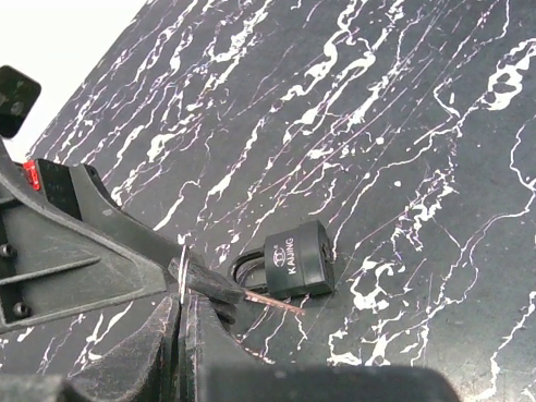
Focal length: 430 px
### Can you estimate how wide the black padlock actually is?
5.3 cm

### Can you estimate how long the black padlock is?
8.8 cm

